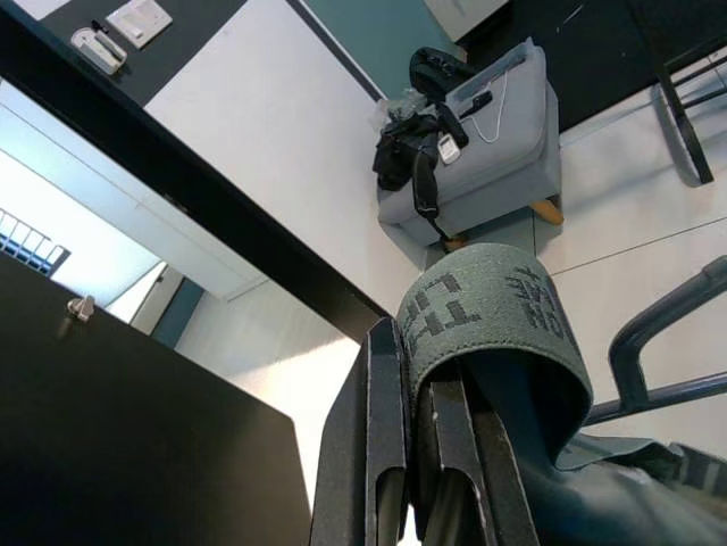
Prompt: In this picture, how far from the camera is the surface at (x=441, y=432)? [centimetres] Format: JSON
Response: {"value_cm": 6.9}

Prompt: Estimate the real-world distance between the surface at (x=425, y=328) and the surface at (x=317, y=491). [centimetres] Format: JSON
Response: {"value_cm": 3.4}

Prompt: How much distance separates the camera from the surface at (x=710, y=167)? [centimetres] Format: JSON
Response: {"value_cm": 103.4}

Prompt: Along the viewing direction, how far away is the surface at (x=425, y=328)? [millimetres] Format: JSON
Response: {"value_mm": 86}

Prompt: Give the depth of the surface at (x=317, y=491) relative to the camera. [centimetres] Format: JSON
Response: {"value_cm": 7.0}

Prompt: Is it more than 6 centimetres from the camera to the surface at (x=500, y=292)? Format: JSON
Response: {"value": true}

